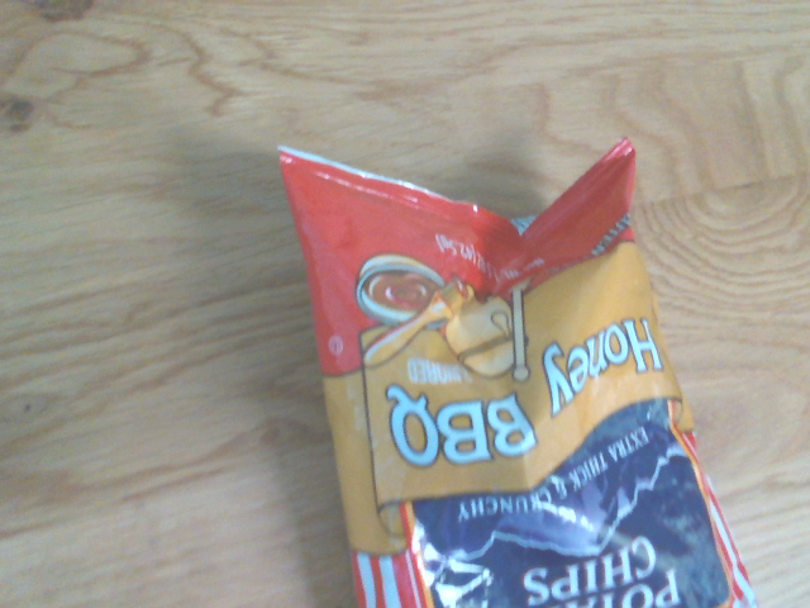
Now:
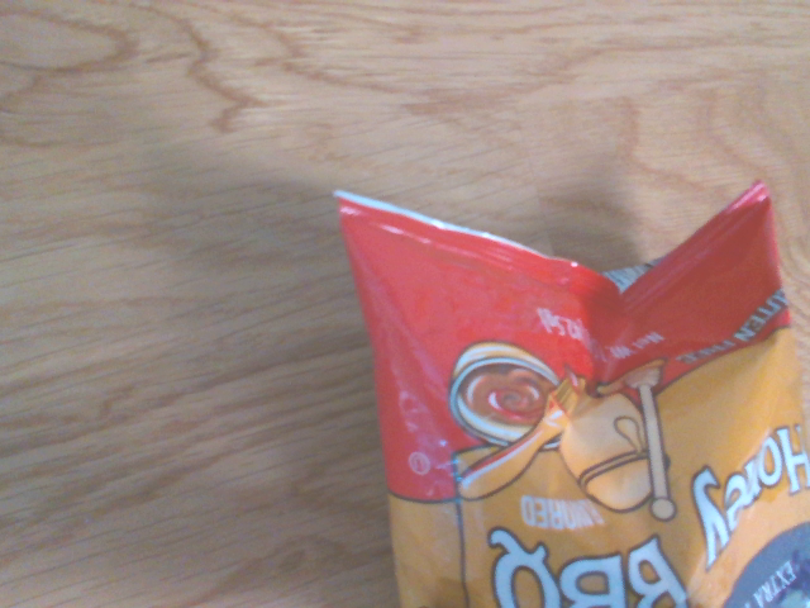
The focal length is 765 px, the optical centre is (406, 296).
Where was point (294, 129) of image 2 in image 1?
[268, 113]
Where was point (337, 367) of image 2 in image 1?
[304, 292]
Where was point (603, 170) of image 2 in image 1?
[520, 141]
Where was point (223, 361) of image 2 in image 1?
[216, 285]
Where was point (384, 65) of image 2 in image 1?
[339, 62]
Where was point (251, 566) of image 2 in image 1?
[240, 435]
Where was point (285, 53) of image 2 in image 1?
[262, 56]
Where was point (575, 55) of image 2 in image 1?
[497, 51]
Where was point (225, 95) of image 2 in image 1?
[217, 88]
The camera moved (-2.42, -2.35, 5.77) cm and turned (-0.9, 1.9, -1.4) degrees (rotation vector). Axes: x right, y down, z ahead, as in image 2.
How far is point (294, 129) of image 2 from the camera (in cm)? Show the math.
Same point in image 1: (268, 113)
Lens distortion: small
With the camera's turn undone = (268, 113) rotated by (0.9, -1.9, 1.4) degrees = (246, 95)
Shift in x = 246 − 294 = -48 px
Pixels from centre = 246 − 406 = -160 px
Depth = (focal length × move right − pixels from centre × move ahead) / shift = (765 × (-2.42) − (-160) × 5.77) / (-48) = (-1851.3 − (-923.2)) / (-48) = -928.1 / (-48) = 19.3 cm
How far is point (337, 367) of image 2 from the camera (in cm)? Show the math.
Same point in image 1: (304, 292)
Lens distortion: small
With the camera's turn undone = (304, 292) rotated by (0.9, -1.9, 1.4) degrees = (278, 277)
Shift in y = 277 − 367 = -90 px
Pixels from centre = 277 − 296 = -19 px
Depth = (focal length × move down − pixels from centre × move ahead) / shift = (765 × (-2.35) − (-19) × 5.77) / (-90) = (-1797.75 − (-109.63)) / (-90) = -1688.12 / (-90) = 18.8 cm
